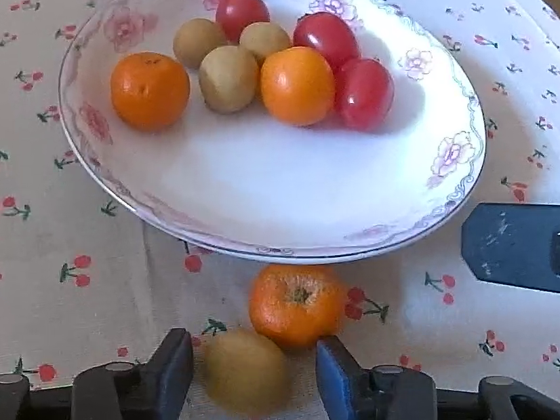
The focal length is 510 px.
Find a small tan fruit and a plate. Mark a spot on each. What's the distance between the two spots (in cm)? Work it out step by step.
Small tan fruit: at (230, 69), depth ≈ 21.1 cm
Plate: at (245, 185), depth ≈ 20.9 cm
Difference across the image ≈ 5.1 cm
Depth difference = 21.1 − 20.9 = 0.2 cm
Straight-line distance = √(difference across the image² + depth difference²) = √(5.1² + 0.2²) = 5.1 cm
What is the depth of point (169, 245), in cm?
19.6
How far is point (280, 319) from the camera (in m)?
0.164
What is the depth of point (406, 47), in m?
0.249
